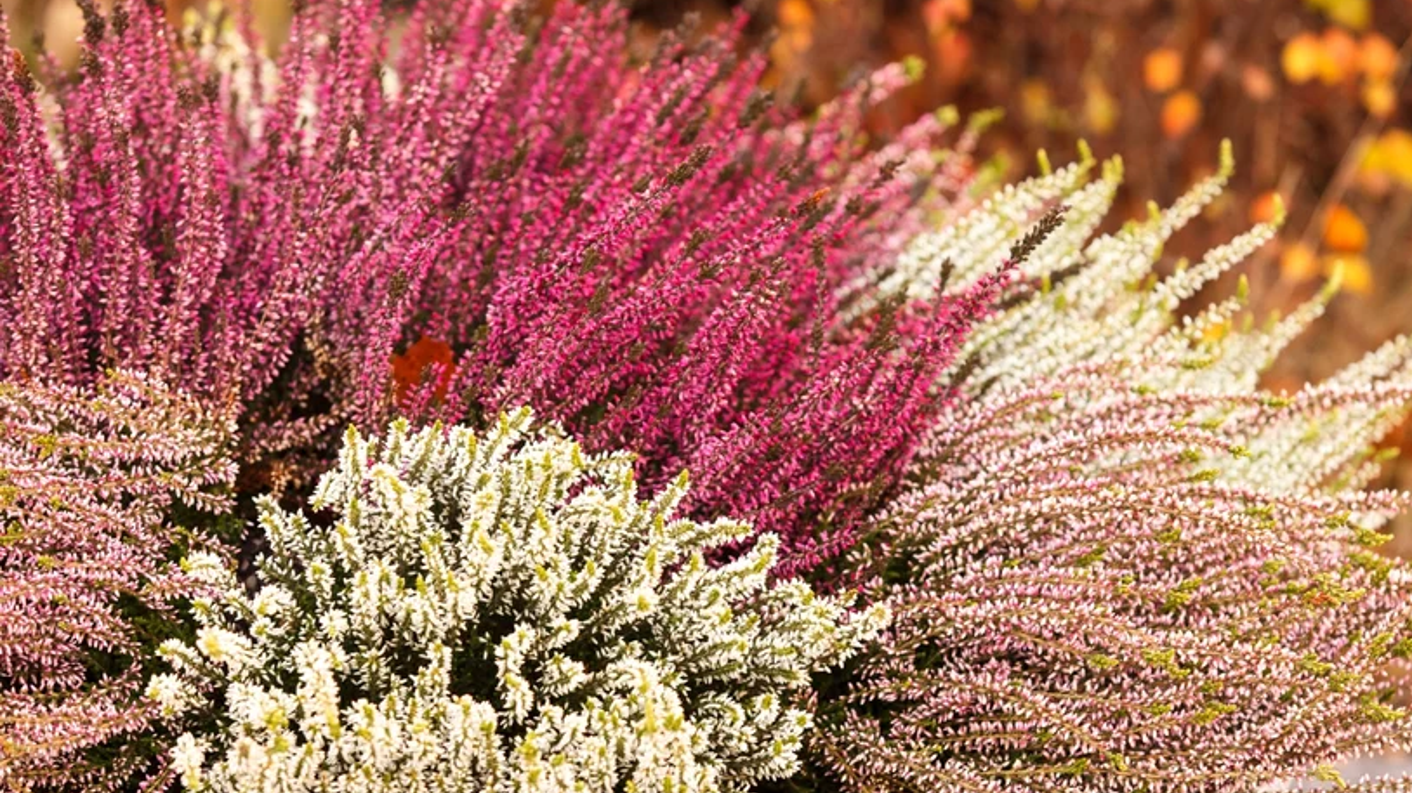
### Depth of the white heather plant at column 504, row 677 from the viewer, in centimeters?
Around 83.5 centimeters

